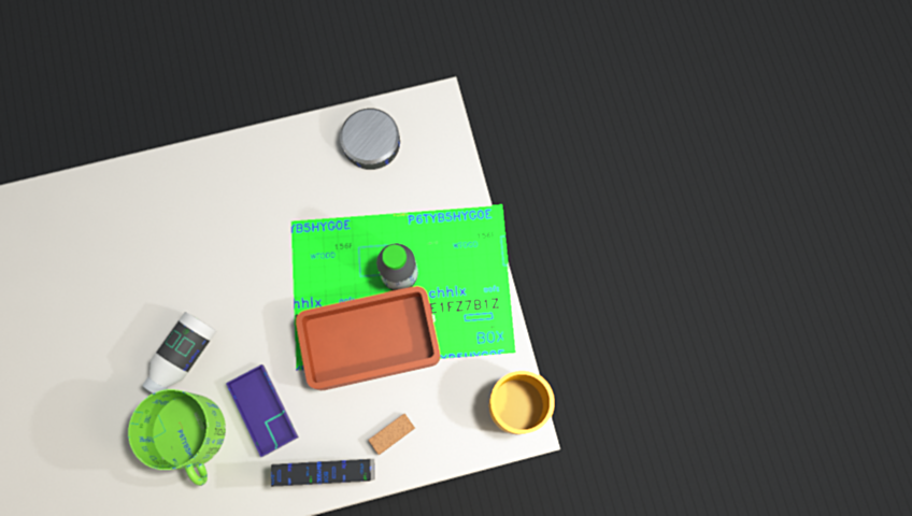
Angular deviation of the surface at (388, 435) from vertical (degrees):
90°
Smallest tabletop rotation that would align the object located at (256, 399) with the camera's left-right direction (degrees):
62°
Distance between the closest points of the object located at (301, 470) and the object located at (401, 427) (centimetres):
0.8 cm
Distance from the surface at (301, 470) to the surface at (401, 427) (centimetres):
14.2 cm
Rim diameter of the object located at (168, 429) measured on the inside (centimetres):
9.7 cm
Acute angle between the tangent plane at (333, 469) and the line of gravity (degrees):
90°
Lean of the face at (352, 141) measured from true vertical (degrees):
90°
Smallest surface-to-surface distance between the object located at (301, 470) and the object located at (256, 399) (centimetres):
1.9 cm
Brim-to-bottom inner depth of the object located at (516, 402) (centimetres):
8.3 cm
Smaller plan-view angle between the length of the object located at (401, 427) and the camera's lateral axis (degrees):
36°
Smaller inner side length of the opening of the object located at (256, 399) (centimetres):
4.9 cm
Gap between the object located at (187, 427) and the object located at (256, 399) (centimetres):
2.3 cm
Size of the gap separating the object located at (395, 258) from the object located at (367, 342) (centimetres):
0.5 cm
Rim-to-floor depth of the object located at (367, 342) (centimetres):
3.5 cm
